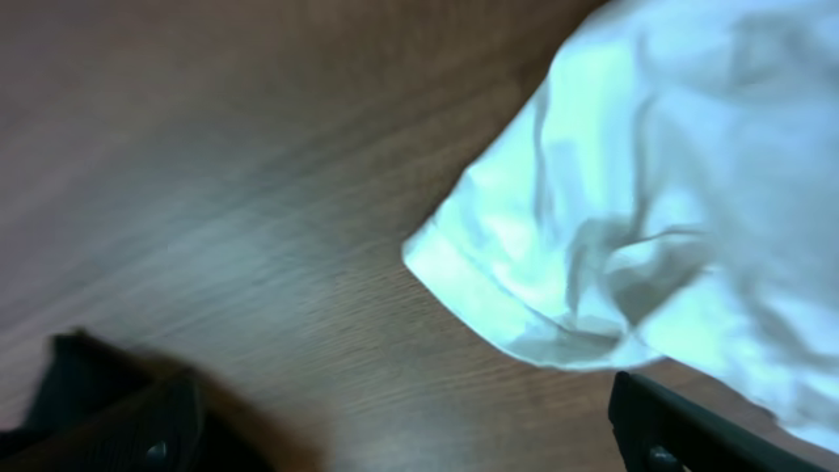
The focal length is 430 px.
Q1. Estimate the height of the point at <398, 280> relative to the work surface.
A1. ~0 mm.

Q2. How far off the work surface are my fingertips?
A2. ~100 mm.

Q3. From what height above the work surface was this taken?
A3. ~184 mm.

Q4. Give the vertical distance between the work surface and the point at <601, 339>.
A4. ~15 mm.

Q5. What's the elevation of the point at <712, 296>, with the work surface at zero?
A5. ~22 mm.

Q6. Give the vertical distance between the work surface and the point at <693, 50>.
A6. ~20 mm.

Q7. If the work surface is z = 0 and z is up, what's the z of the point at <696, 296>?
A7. ~24 mm.

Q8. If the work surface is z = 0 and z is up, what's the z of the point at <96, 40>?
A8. ~0 mm.

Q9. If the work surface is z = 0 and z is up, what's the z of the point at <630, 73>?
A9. ~19 mm.

